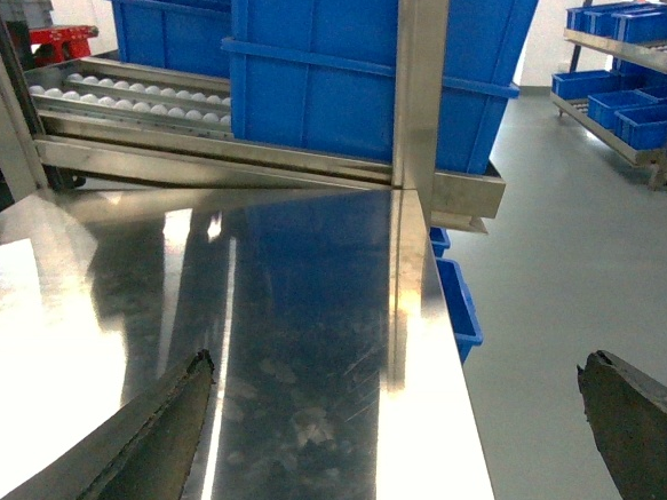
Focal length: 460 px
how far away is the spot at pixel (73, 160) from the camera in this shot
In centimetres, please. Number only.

76.5

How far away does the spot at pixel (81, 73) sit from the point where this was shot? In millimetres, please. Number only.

1145

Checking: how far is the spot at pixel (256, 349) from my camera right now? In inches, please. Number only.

16.3

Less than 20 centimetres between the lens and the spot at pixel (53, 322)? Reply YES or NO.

NO

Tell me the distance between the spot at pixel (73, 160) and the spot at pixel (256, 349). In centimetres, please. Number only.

55.1

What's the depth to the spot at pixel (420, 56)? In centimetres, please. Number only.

63.1

